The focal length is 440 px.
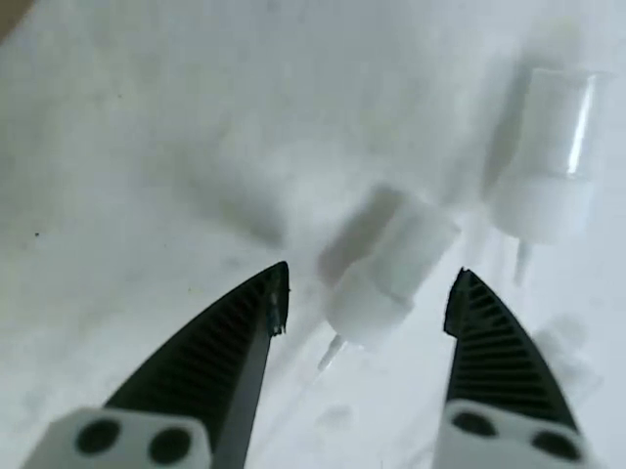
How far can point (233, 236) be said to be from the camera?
0.451ft

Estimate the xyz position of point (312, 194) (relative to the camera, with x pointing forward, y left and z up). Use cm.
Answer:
(13.5, -0.2, 1.0)

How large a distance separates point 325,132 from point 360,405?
10.5 centimetres

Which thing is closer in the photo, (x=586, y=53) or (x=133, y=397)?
(x=133, y=397)

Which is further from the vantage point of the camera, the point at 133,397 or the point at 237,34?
the point at 237,34

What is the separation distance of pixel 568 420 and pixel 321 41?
0.338ft

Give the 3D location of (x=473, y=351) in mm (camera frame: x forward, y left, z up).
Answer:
(95, -36, -26)

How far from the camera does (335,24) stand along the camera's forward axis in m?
0.119

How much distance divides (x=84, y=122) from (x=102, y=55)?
0.018m

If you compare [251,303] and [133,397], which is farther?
[251,303]

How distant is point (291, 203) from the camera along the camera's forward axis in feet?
0.445

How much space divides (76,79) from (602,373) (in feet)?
0.698

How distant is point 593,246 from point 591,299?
2.2 cm

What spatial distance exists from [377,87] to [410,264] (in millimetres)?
55

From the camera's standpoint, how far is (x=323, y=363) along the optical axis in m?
0.161

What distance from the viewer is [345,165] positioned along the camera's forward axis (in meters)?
0.133

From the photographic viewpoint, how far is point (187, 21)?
0.375 ft

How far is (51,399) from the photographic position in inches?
6.02

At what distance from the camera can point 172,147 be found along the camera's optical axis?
12.5 cm

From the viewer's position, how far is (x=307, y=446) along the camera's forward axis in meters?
0.175

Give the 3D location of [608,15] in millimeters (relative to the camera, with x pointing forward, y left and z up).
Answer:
(126, -86, 61)
